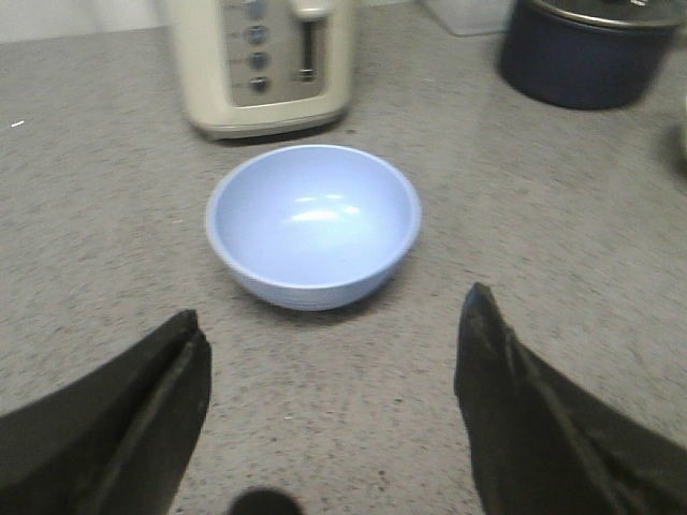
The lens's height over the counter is 28.8 centimetres.
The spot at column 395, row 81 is 0.0 centimetres above the counter.
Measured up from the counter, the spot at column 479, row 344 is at 20.0 centimetres.
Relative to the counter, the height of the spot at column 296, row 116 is 2.8 centimetres.
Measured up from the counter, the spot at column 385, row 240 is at 2.1 centimetres.
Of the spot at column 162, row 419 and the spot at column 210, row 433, the spot at column 162, row 419 is higher.
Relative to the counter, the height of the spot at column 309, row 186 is 2.9 centimetres.
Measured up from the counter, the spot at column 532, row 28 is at 6.4 centimetres.
